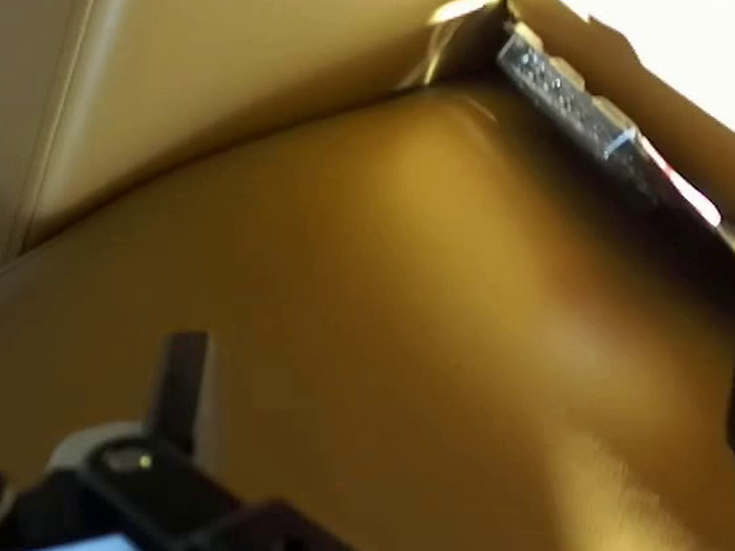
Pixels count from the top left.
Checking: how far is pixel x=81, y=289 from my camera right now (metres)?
~0.403 metres
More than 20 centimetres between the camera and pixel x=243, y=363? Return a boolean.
true
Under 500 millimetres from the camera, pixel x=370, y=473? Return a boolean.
true
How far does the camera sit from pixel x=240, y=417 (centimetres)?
~37.7 centimetres
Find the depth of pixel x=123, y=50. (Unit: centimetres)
~37.1 centimetres
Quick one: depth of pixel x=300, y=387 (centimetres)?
~39.1 centimetres
